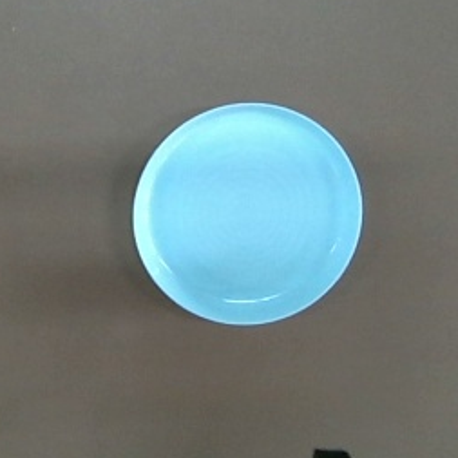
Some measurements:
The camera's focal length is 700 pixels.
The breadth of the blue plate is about 18.4 cm.
